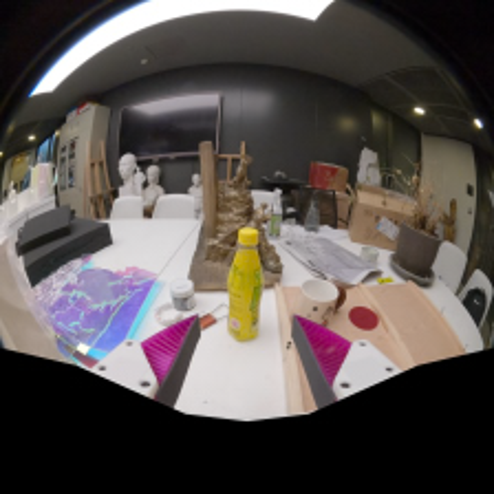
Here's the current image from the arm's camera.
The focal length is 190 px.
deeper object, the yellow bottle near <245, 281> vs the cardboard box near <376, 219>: cardboard box
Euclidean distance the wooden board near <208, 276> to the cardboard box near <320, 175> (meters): 1.962
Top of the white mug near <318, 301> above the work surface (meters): 0.095
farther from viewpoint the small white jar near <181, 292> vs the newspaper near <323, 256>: newspaper
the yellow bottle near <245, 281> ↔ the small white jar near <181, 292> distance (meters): 0.182
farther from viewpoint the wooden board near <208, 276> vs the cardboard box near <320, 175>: cardboard box
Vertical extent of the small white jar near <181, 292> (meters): 0.062
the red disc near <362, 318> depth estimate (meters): 0.403
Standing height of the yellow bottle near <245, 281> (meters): 0.219
